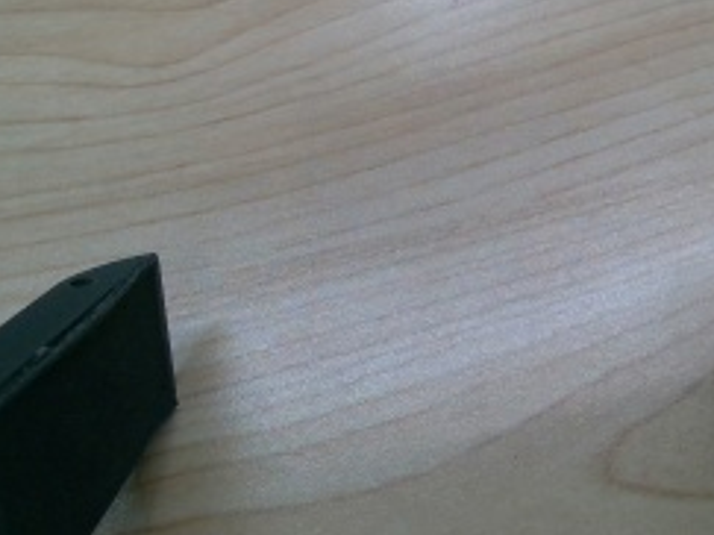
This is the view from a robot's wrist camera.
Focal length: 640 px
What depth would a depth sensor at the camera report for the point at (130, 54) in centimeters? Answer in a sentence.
The estimated depth of the point at (130, 54) from the camera is 13.1 centimetres.
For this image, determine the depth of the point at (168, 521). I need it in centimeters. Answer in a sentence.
The camera sees the point at (168, 521) at a depth of 9.4 centimetres.
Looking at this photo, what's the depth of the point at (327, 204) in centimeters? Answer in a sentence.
Seen from the camera, the point at (327, 204) lies at a depth of 11.2 centimetres.
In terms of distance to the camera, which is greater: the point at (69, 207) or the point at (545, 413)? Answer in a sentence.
Of the point at (69, 207) and the point at (545, 413), the one farther from the camera is the point at (69, 207).
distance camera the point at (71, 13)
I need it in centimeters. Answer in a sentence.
The point at (71, 13) sits 13.7 centimetres from the camera.
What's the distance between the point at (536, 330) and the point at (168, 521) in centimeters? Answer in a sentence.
Measured in 3D, the distance from the point at (536, 330) to the point at (168, 521) is 6.0 centimetres.
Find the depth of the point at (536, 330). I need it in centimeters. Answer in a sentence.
From where the picture was taken, the point at (536, 330) is about 9.9 centimetres away.
